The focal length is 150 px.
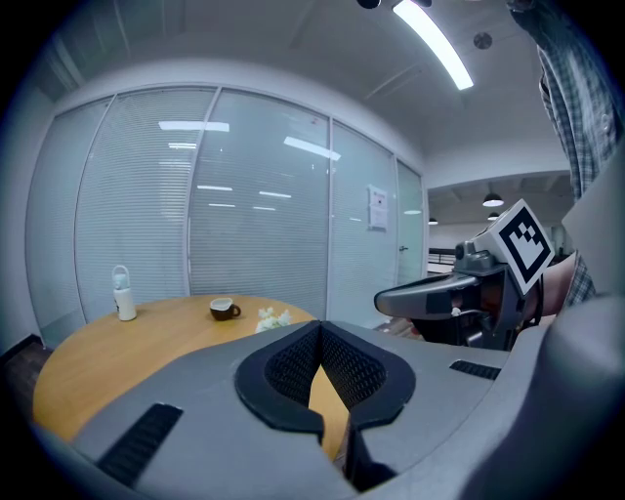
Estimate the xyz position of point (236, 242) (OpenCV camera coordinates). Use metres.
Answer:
(-0.535, -0.042, 0.933)

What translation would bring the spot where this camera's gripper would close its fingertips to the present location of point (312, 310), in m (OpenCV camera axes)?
(-0.030, 0.484, 1.124)

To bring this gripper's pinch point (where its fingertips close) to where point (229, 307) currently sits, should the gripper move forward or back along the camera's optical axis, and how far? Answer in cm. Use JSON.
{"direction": "forward", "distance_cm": 40.5}

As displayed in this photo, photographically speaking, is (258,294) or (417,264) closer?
(258,294)

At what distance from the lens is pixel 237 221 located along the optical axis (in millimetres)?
930

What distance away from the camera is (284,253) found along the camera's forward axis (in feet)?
3.609

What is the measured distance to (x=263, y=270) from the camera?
1.026 meters

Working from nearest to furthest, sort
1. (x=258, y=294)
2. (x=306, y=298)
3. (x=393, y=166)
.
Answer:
(x=258, y=294) → (x=306, y=298) → (x=393, y=166)

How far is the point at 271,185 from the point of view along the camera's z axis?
1.026 meters

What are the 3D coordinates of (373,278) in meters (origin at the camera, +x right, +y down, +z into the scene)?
(0.659, 0.342, 1.595)

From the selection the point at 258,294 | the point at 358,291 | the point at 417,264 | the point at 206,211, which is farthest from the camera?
the point at 417,264

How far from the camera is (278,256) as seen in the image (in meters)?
1.079

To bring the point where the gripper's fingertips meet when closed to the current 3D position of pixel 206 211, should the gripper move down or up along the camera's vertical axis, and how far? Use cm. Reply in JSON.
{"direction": "up", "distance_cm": 29.9}

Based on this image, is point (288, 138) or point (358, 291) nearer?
point (288, 138)

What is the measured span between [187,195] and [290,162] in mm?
792

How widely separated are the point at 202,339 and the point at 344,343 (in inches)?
21.04

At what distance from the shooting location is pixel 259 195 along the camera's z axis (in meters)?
0.989

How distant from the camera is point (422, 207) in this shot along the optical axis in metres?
2.247

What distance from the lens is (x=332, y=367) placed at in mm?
86

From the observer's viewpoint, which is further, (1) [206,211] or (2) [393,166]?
(2) [393,166]

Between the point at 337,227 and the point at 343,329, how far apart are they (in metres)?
1.269

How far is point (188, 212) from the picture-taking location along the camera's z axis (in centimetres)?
76.7

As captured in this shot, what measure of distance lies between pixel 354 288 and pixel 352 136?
167.3 centimetres

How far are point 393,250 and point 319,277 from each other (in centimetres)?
111.0

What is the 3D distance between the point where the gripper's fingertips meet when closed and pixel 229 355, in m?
0.073

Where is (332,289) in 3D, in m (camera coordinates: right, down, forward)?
(0.156, 0.376, 1.324)

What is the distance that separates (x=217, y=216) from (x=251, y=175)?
378 millimetres
